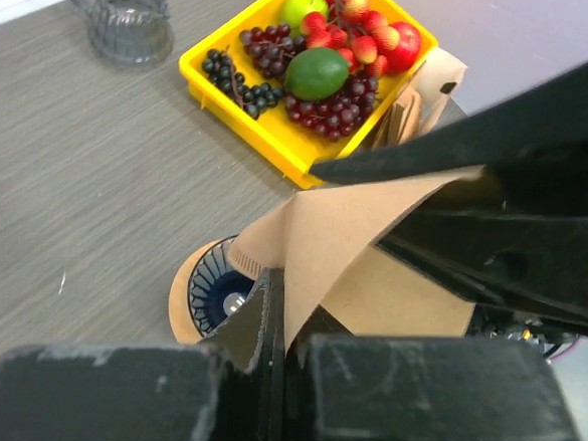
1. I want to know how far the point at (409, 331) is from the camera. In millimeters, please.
That's 151 millimeters.
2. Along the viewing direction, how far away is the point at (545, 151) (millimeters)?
93 millimeters or so.
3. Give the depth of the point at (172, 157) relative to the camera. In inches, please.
Roughly 20.6 inches.
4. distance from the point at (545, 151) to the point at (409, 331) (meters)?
Straight line: 0.084 meters.
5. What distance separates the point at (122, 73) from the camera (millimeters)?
Maybe 541 millimeters.
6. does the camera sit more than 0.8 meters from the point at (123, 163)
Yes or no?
no
